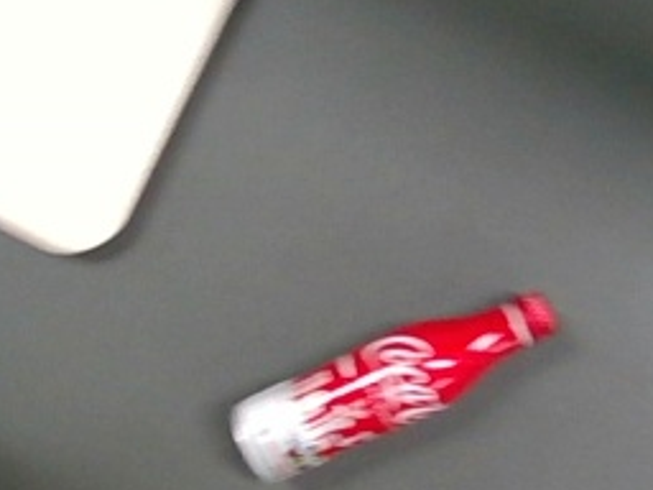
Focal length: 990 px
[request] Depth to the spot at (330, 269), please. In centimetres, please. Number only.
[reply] 59.1
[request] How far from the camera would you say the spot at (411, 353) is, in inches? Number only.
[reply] 21.6
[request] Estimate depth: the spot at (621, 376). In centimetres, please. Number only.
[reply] 56.8
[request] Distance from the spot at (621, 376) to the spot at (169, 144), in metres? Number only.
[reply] 0.301
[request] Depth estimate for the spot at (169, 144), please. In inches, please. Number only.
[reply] 23.9
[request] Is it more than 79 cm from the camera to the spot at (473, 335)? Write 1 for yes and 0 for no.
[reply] 0
